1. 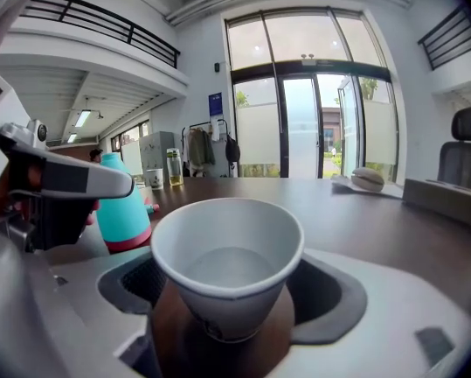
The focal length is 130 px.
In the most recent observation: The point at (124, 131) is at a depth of 3.83 m.
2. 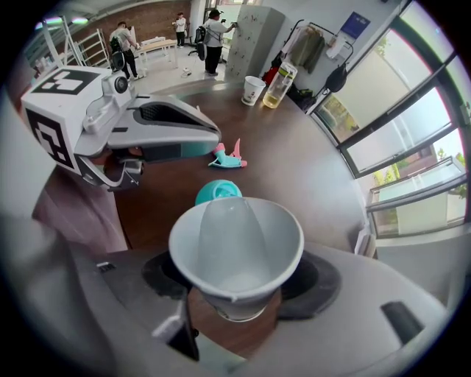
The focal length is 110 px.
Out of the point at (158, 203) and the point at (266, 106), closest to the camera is the point at (158, 203).
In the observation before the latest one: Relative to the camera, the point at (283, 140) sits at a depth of 2.41 m.
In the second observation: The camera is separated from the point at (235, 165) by 0.26 m.
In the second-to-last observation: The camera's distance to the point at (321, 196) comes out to 0.33 m.
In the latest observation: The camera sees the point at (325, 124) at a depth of 1.82 m.
